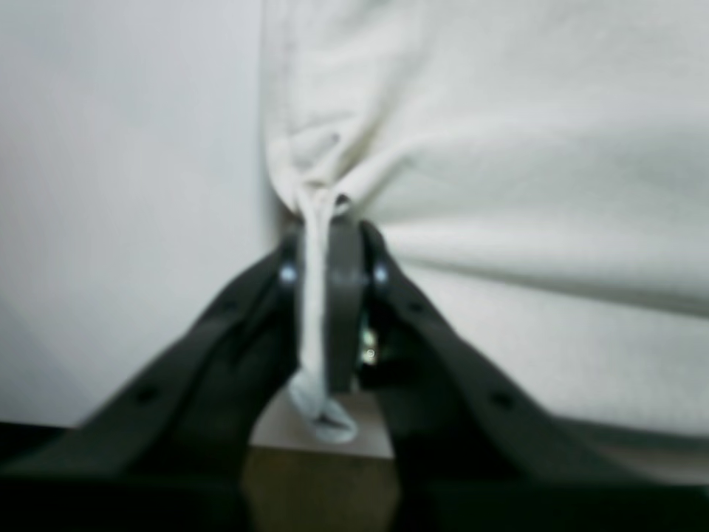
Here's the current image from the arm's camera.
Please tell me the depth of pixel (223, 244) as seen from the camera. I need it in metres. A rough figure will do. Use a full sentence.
Judging by eye, pixel (223, 244) is 0.18 m from the camera.
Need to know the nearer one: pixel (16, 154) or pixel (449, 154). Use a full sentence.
Looking at pixel (16, 154) and pixel (449, 154), what sits nearer the lens is pixel (449, 154).
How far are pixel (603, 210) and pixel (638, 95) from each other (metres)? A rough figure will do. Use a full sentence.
Pixel (638, 95) lies at a distance from pixel (603, 210) of about 0.04 m.
